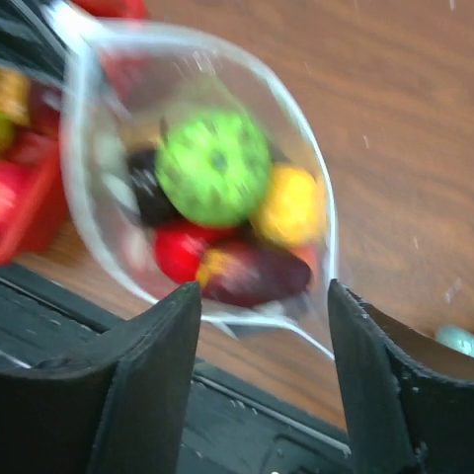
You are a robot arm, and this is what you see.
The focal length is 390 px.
Sweeping the gripper from the image's right edge toward its left edge, which object does it meet first, the green fruit seen at (x=213, y=165) or the yellow fruit seen at (x=290, y=216)? The yellow fruit.
On a mirror-reversed display of this view, which side of the green fruit seen at (x=213, y=165) would the yellow fruit seen at (x=290, y=216) show up on, left or right? Left.
